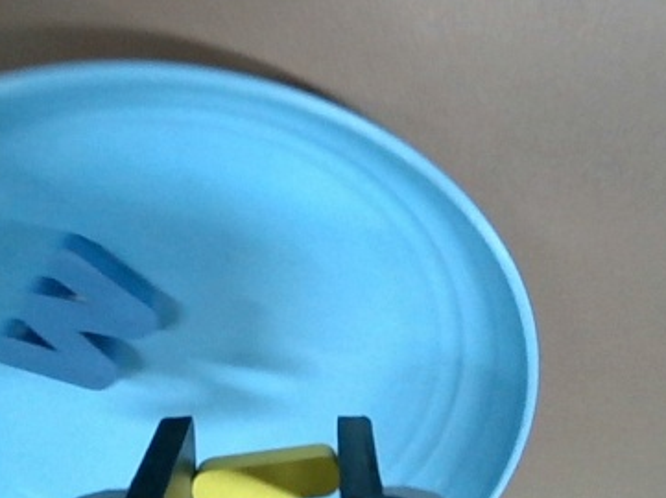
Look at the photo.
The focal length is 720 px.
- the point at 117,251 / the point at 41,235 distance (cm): 1.8
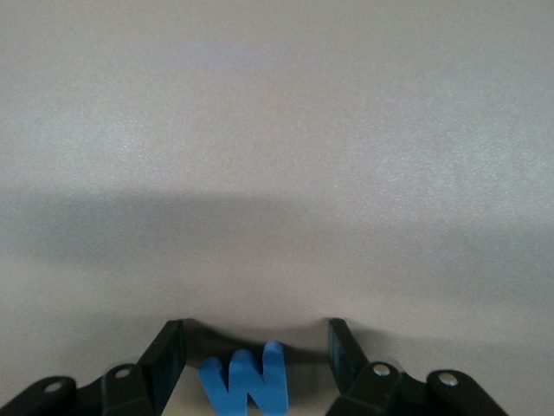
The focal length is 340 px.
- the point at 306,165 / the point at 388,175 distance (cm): 3.6
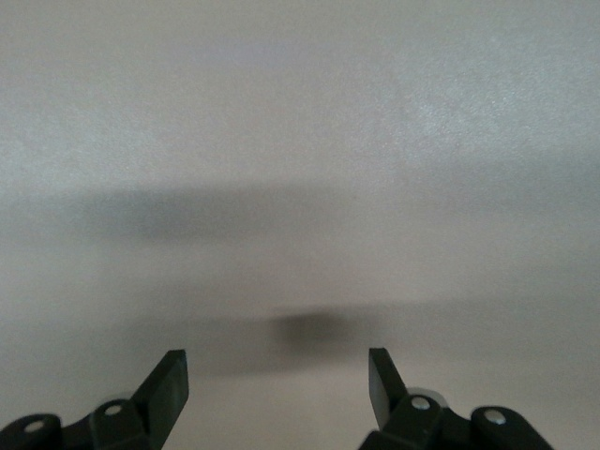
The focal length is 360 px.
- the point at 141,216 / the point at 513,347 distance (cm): 22.0
